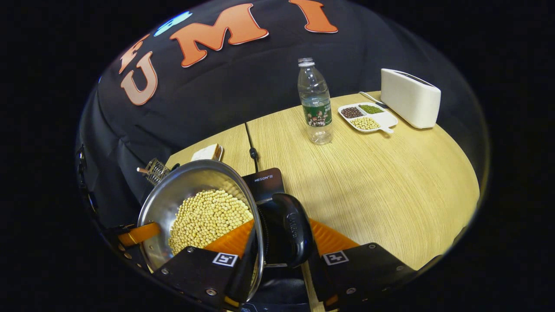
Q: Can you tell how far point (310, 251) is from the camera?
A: It's roughly 0.077 m from the lens.
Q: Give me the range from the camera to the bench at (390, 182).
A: 0.198 m or so.
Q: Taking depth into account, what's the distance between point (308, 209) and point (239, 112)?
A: Close to 0.496 m.
